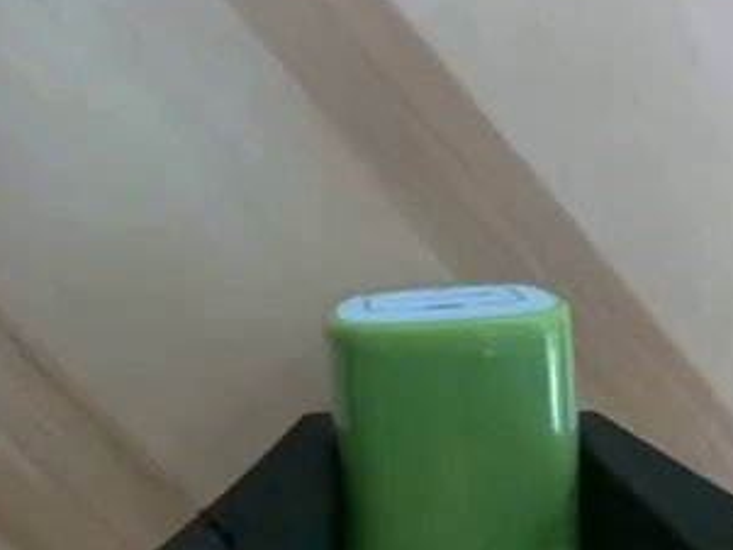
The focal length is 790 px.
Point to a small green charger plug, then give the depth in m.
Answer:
(451,456), 0.085 m

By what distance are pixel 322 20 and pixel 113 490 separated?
79 millimetres

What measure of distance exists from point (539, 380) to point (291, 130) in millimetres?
58

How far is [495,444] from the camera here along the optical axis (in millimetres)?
85

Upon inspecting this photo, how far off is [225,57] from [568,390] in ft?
0.235

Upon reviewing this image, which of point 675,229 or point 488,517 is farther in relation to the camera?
point 675,229

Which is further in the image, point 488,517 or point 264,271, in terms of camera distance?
point 264,271

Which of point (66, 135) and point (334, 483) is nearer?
point (334, 483)

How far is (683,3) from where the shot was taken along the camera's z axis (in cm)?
12.5

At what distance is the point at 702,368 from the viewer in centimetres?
12.6

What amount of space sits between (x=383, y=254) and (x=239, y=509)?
0.186ft

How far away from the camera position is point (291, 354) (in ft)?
0.404

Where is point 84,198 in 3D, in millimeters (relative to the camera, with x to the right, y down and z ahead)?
(-42, -11, 121)

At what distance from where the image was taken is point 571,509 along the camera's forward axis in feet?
0.289

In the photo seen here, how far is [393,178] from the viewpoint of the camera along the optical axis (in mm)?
123

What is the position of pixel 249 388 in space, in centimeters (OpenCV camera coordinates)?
(-1.8, 1.8, 12.3)

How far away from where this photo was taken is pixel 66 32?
12.0 cm

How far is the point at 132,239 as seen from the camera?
4.79 inches
